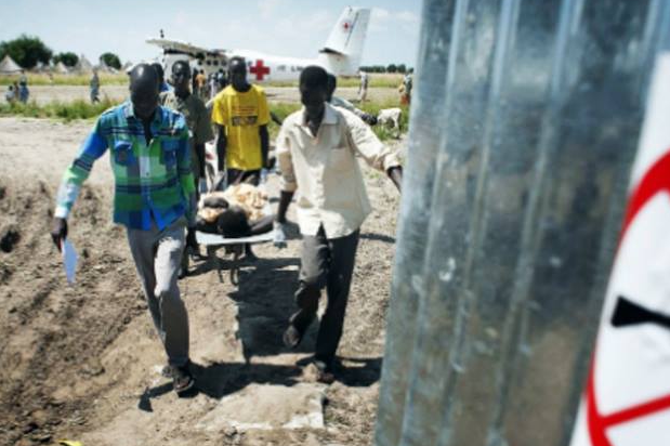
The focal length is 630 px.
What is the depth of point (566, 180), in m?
1.360
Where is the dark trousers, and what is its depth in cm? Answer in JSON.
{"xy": [329, 277], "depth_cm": 369.6}
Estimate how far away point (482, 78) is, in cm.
149.0
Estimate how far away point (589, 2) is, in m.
1.308
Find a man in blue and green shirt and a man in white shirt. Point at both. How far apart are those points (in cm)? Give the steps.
Man in blue and green shirt: pixel (145, 204), depth ≈ 343.0 cm
Man in white shirt: pixel (326, 207), depth ≈ 352.6 cm
Offset in the image plane ≈ 97.5 cm
Depth offset = 352.6 - 343.0 = 9.6 cm
Straight-line distance = √(offset in the image plane² + depth offset²) = √(97.5² + 9.6²) = 98.0 cm
